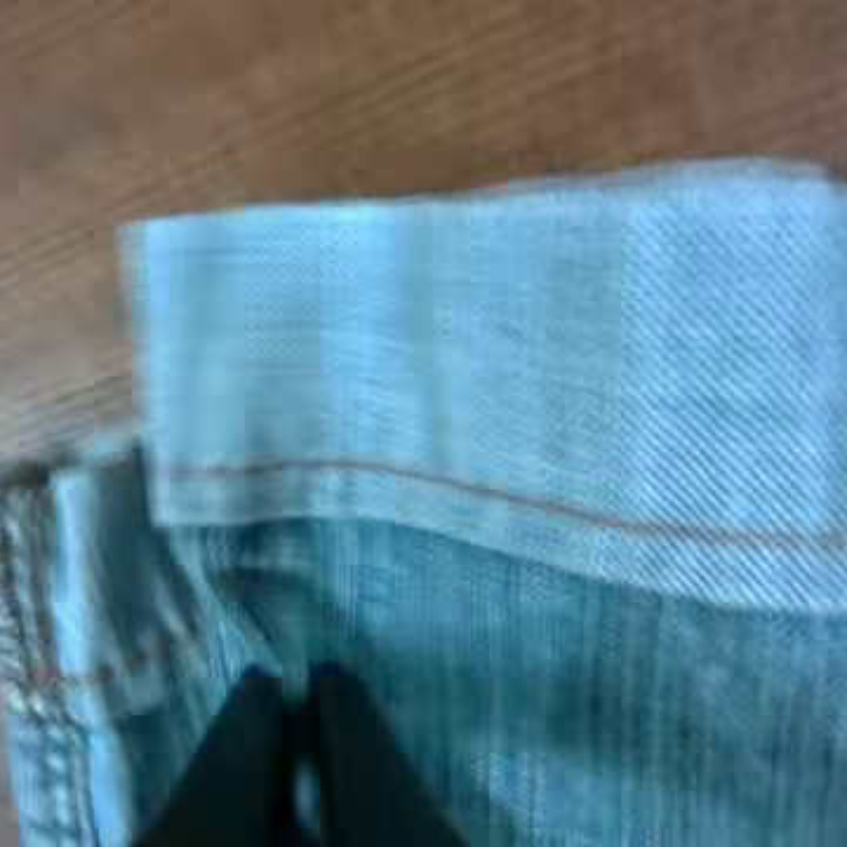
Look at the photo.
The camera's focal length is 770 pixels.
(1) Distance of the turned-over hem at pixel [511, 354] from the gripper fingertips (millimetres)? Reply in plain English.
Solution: The straight-line distance between the gripper tips and the turned-over hem at pixel [511, 354] is 49 millimeters.
